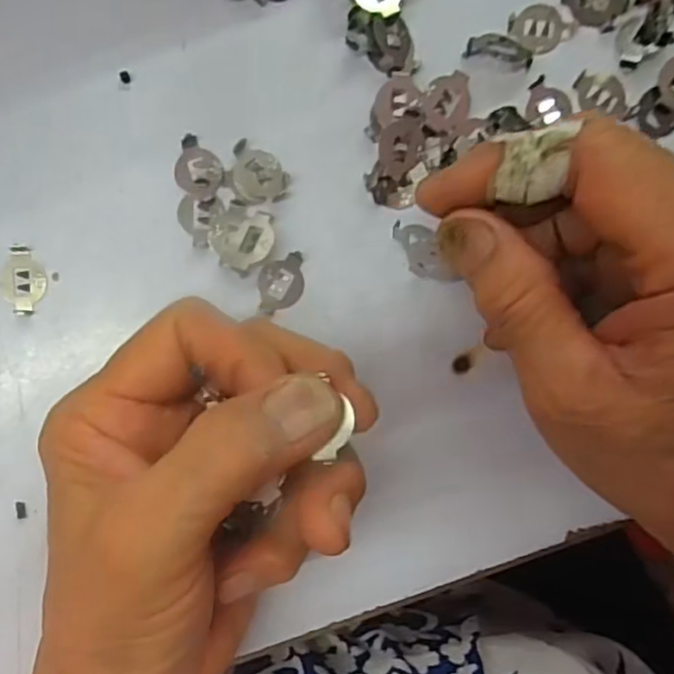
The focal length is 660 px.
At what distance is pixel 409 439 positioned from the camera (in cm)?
24.4

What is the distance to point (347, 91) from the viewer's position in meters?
0.246

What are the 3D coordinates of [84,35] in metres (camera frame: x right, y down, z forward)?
(-0.087, -0.102, 0.230)

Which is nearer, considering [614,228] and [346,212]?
[614,228]

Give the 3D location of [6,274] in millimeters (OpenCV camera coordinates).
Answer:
(-114, -22, 217)

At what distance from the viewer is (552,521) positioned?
24.8 centimetres

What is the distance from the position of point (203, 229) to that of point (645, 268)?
133 mm

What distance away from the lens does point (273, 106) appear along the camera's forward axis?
0.788 ft

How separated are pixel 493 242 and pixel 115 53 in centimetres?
14.1

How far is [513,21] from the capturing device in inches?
10.09

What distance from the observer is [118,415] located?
0.172 metres

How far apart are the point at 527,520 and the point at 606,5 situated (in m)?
0.179

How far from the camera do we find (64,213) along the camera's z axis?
22.3 cm

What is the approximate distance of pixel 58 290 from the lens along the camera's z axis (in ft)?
0.727

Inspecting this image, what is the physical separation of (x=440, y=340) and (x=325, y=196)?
65 mm

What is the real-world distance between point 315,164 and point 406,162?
3.1 centimetres

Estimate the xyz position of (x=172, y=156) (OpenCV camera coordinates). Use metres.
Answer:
(-0.058, -0.062, 0.232)

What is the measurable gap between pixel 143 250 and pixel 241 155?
47 millimetres

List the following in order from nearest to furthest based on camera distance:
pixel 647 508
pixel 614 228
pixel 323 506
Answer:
1. pixel 323 506
2. pixel 614 228
3. pixel 647 508

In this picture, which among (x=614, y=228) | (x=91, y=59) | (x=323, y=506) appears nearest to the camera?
(x=323, y=506)

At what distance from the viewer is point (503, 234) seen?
0.203 metres

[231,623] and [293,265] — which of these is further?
[293,265]

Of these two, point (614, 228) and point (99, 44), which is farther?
point (99, 44)
